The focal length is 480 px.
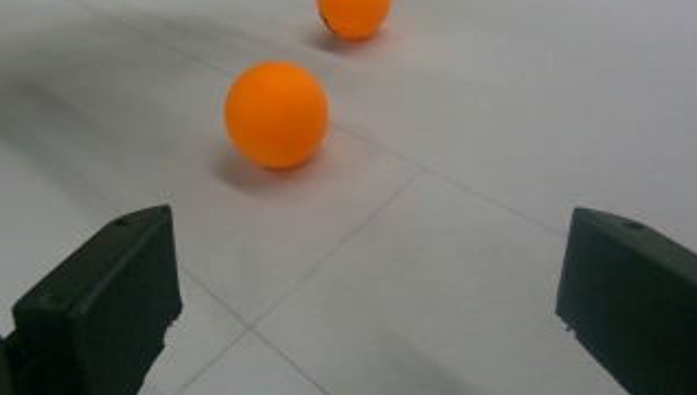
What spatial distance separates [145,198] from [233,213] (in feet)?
0.125

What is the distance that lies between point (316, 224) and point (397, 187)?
3.6cm

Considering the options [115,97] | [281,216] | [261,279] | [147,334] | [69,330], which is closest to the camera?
[69,330]

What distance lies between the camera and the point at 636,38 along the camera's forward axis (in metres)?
0.259

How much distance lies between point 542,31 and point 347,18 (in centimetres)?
10.9

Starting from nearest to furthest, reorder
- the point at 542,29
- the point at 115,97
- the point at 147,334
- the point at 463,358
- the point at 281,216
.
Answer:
the point at 147,334 < the point at 463,358 < the point at 281,216 < the point at 115,97 < the point at 542,29

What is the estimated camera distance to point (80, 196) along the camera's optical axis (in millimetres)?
186

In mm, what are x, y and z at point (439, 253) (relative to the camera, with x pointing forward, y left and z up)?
(161, -30, -19)

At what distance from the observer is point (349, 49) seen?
0.263 meters

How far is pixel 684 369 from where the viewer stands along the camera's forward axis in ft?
0.215

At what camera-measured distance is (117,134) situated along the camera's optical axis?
21.4 cm

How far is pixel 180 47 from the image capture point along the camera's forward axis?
0.273 meters

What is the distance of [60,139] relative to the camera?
21.4 centimetres

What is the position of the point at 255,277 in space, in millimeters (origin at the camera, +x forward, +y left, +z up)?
(156, 31, -27)

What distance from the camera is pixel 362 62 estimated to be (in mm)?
252

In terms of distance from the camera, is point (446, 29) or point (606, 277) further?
point (446, 29)

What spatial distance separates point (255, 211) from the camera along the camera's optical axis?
17.7 cm

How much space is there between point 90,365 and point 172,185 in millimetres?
134

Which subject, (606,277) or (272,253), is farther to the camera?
(272,253)

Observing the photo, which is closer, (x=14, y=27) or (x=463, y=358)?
(x=463, y=358)

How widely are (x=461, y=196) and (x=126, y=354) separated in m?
0.134

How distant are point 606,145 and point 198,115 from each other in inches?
7.01

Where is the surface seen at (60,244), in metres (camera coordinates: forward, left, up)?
(0.168, 0.106, -0.017)
